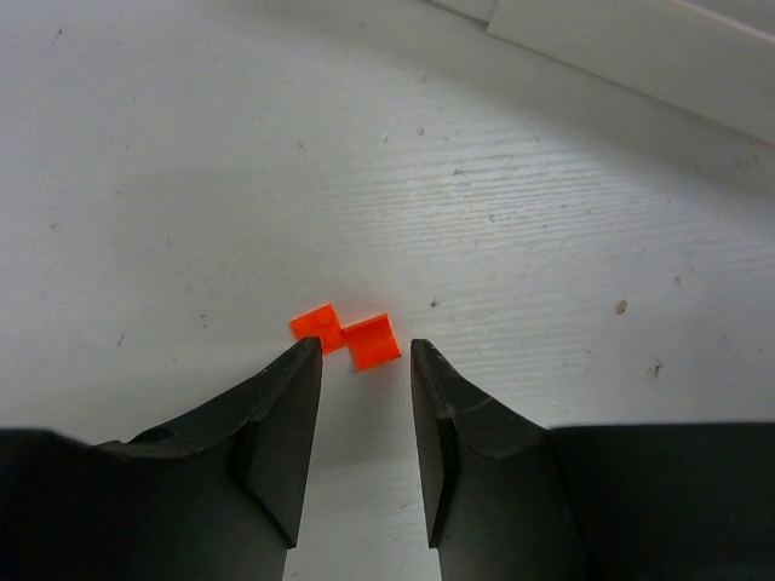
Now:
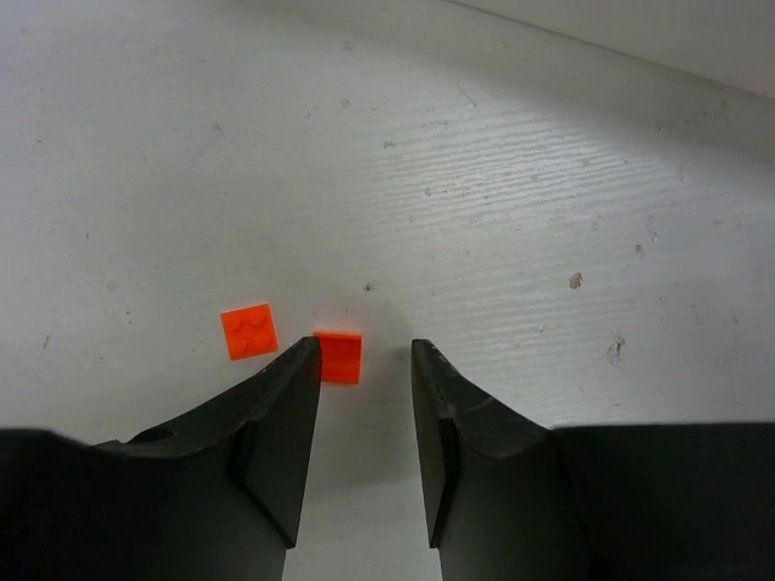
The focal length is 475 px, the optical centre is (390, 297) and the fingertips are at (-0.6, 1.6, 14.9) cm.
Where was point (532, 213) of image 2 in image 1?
[584, 243]
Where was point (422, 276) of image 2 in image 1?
[483, 296]
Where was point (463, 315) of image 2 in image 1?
[519, 333]
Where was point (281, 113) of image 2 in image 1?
[360, 136]
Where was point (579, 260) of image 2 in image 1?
[624, 288]
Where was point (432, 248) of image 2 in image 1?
[494, 270]
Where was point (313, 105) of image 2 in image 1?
[390, 132]
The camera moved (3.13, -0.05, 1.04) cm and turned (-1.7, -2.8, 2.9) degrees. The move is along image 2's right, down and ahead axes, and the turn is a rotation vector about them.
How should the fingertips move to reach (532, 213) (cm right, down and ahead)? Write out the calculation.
Match in image 1: (584, 243)
Lens distortion: small
With the camera's turn undone = (584, 243) rotated by (1.7, 2.8, -2.9) degrees = (609, 217)
Parallax in x = 609 − 532 = 77 px
Pixels from centre = 609 − 390 = 219 px
Depth = (focal length × move right − pixels from centre × move ahead) / parallax = (475 × 3.13 − 219 × 1.04) / 77 = (1486.75 − 227.76) / 77 = 1258.99 / 77 = 16.4 cm
Right of the camera = (x − centre x) × depth / focal length = (532 − 390) × 16.4 / 475 = 4.9 cm
Down from the camera = (y − centre y) × depth / focal length = (213 − 297) × 16.4 / 475 = -2.9 cm
From the fingertips = (right, down, depth) − fingertips = (4.9, -2.9, 16.4) − (-0.6, 1.6, 14.9) = (5.5, -4.5, 1.5) cm
Between the fingers? no
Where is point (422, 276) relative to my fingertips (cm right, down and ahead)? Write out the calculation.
Match in image 1: (483, 296)
Lens distortion: small
With the camera's turn undone = (483, 296) rotated by (1.7, 2.8, -2.9) degrees = (507, 276)
Parallax in x = 507 − 422 = 85 px
Pixels from centre = 507 − 390 = 117 px
Depth = (focal length × move right − pixels from centre × move ahead) / parallax = (475 × 3.13 − 117 × 1.04) / 85 = (1486.75 − 121.68) / 85 = 1365.07 / 85 = 16.1 cm
Right of the camera = (x − centre x) × depth / focal length = (422 − 390) × 16.1 / 475 = 1.1 cm
Down from the camera = (y − centre y) × depth / focal length = (276 − 297) × 16.1 / 475 = -0.7 cm
From the fingertips = (right, down, depth) − fingertips = (1.1, -0.7, 16.1) − (-0.6, 1.6, 14.9) = (1.7, -2.3, 1.2) cm
Between the fingers? no
